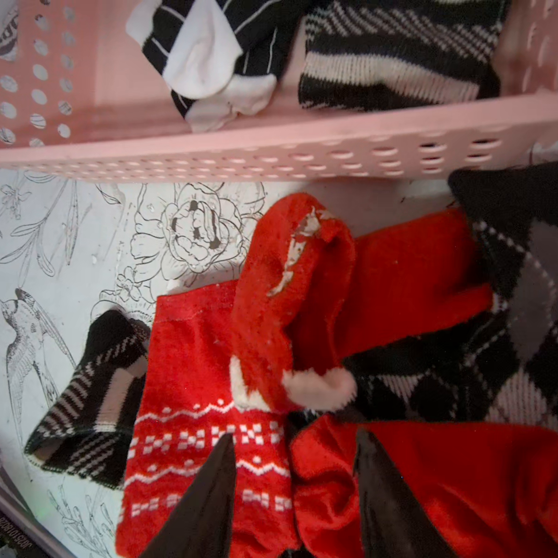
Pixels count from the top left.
Trimming the image from the bottom edge upward, which of the red Santa sock at (x=292, y=299) or the red patterned sock at (x=190, y=435) stays visible longer?
the red Santa sock
Would 'it's to the right of the red patterned sock at (x=190, y=435)' be a correct hint for locating the red Santa sock at (x=292, y=299) in this photo?
yes
From the camera's view, does putting your hand on the right side of the red patterned sock at (x=190, y=435) and pushing move the red patterned sock at (x=190, y=435) toward the red Santa sock at (x=292, y=299)?
no
